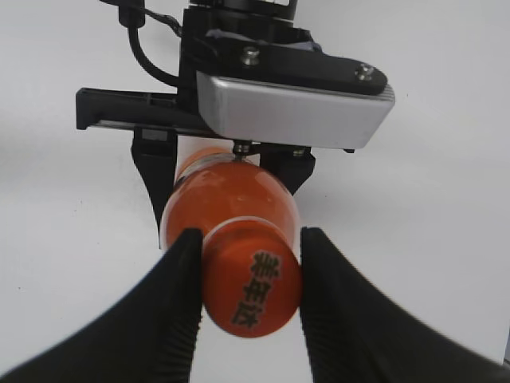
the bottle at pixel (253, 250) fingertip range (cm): 1.6
